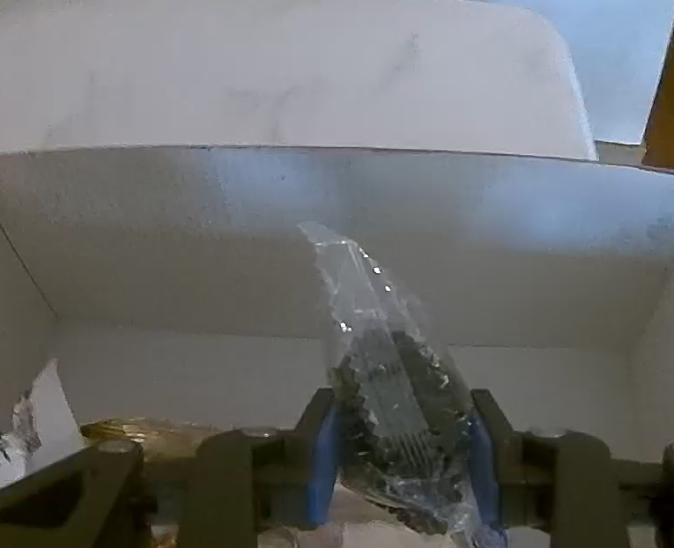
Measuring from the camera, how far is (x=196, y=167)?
223 millimetres

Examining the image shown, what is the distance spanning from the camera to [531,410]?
0.851 feet

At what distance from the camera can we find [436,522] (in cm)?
12.9

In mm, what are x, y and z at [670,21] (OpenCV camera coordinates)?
(622, -479, 1062)

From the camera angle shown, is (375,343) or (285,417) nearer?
(375,343)

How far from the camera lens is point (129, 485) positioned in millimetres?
85

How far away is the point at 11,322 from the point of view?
0.265 metres

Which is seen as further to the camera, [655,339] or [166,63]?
[166,63]

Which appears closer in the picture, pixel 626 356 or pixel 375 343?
pixel 375 343

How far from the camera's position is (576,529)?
6.9 centimetres

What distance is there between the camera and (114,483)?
8.3cm

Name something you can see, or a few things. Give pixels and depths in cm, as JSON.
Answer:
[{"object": "worktop", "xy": [174, 72], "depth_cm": 43.8}, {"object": "red-edged box", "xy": [332, 196], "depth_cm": 22.5}]

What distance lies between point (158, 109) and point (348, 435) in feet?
1.107

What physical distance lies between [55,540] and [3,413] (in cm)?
22.5

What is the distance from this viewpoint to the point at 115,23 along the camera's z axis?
0.494 m

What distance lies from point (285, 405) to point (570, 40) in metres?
1.113

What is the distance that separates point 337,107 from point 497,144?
0.101m

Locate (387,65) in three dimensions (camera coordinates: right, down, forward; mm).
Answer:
(32, -138, 420)
